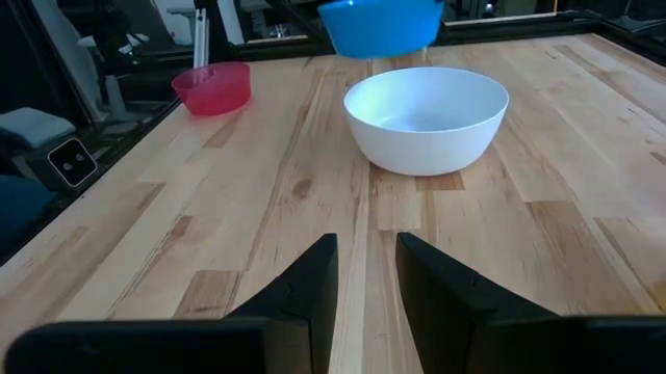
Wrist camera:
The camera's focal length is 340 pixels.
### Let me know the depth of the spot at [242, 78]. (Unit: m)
0.51m

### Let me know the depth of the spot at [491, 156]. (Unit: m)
0.35m

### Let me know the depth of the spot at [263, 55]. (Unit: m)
0.70m

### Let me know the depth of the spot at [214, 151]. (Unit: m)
0.42m

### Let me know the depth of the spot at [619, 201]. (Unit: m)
0.28m

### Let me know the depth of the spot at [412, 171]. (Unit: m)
0.32m

